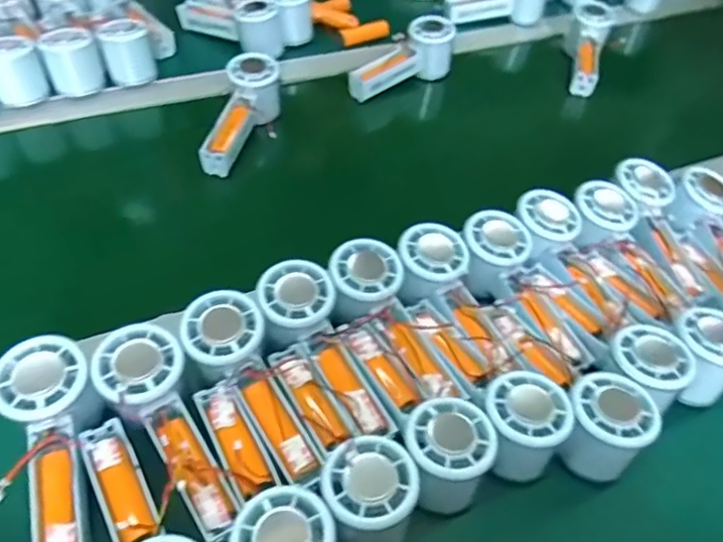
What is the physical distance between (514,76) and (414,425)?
0.705m

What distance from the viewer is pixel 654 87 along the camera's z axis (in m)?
1.179

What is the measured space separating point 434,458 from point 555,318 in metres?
0.178

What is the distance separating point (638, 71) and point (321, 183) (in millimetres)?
708

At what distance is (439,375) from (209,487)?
0.177 metres

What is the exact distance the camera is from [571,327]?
463 millimetres

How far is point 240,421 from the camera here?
392 mm

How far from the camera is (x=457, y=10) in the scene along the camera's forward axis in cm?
82.7

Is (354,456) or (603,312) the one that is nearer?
(354,456)

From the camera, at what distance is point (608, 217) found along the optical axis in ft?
1.692

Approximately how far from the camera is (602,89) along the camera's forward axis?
4.228 feet

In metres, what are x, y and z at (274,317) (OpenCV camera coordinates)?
(-0.063, 0.034, 0.420)

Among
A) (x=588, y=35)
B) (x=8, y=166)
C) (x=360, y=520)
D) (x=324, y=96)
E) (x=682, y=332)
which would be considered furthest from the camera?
(x=324, y=96)

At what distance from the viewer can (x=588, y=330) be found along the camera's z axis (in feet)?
1.519

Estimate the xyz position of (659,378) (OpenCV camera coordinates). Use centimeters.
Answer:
(21.0, 7.6, 41.0)

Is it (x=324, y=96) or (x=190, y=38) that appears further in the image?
(x=324, y=96)

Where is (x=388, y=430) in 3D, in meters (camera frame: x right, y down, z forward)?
(0.018, 0.110, 0.401)

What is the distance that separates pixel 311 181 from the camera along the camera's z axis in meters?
1.037

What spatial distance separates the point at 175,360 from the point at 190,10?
55.7 cm

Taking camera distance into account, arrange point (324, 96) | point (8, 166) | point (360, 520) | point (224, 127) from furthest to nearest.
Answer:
point (324, 96)
point (8, 166)
point (224, 127)
point (360, 520)

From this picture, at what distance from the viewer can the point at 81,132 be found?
0.709 metres

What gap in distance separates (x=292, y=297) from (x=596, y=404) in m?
0.224

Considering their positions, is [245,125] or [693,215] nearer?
[693,215]
